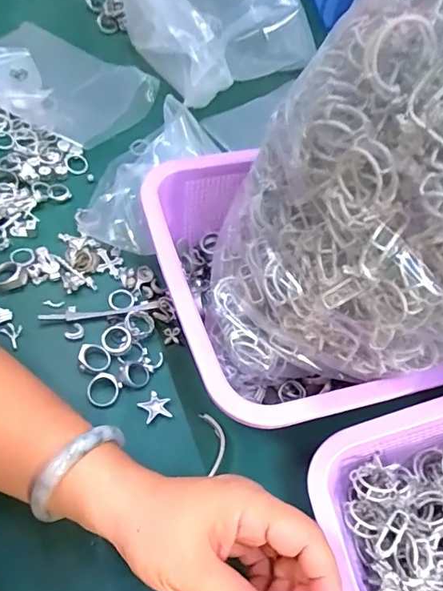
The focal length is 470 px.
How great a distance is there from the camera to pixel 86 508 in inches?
8.94

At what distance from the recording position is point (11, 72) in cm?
53.8

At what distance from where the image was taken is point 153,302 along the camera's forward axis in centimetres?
39.6

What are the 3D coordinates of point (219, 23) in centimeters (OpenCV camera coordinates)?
(-0.7, -28.0, 57.3)

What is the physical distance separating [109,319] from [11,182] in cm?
16.9

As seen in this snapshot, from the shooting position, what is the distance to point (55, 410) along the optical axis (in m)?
0.27

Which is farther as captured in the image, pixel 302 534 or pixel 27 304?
pixel 27 304

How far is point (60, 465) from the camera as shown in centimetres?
23.6

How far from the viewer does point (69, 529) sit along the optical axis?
27.6cm

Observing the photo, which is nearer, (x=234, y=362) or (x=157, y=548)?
(x=157, y=548)

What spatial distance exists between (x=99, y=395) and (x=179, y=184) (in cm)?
17.3

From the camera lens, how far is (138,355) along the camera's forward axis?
1.203 ft

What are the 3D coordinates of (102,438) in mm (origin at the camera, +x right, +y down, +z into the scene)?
(-69, 83, 256)

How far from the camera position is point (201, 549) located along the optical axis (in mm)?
208

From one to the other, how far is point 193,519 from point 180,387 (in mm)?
147

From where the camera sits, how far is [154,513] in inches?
8.60

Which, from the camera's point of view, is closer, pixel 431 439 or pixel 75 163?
pixel 431 439

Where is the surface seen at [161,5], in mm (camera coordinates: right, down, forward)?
(-67, -293, 559)

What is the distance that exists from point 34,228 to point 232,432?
24.7cm

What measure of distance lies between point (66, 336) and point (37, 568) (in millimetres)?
170

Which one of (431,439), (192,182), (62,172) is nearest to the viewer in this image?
(431,439)

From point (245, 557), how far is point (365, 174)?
210 millimetres

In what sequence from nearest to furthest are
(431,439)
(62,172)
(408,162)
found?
(408,162) < (431,439) < (62,172)
